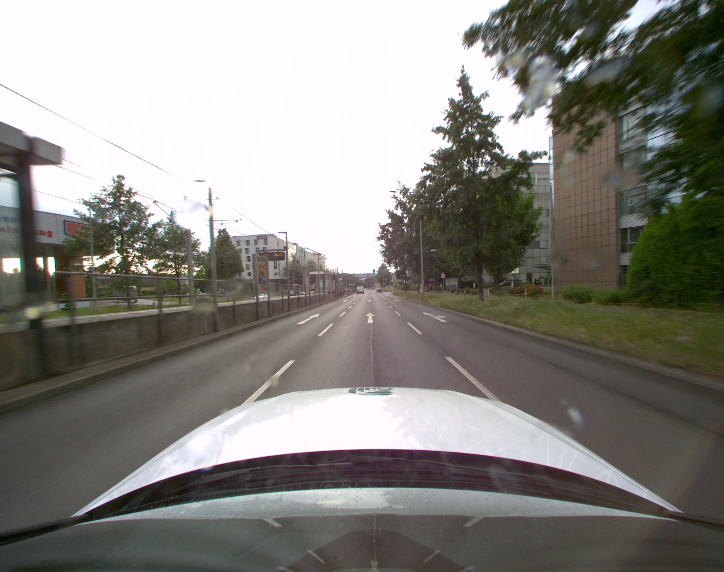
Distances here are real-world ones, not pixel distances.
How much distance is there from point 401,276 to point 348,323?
36.8 meters

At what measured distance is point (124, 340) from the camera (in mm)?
5822

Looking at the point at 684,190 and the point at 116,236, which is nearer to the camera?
the point at 684,190

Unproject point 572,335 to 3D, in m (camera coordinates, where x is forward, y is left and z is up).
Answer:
(6.84, -5.19, -1.27)

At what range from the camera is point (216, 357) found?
20.0ft

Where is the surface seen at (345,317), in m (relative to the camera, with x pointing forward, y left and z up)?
(14.09, 1.14, -1.69)

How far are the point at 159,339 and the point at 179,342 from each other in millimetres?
579

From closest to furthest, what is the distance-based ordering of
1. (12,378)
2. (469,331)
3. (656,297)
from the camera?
(12,378) → (469,331) → (656,297)

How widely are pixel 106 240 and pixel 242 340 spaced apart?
3129 centimetres

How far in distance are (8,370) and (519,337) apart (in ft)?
34.1

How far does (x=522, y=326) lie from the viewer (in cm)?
894

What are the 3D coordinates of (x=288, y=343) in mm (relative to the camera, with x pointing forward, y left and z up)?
(7606, 2220, -1635)

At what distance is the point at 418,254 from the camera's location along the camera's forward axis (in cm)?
3631

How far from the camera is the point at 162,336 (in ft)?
22.2

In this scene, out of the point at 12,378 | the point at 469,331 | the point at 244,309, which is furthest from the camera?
the point at 244,309

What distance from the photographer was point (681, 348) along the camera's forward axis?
15.9ft

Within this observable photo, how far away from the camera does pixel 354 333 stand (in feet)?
29.5

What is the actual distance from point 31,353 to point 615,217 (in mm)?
38087

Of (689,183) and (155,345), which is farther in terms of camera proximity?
(155,345)

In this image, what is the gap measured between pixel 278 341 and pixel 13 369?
474 cm

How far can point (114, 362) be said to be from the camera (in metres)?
5.29

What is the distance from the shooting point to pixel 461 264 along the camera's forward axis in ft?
49.2
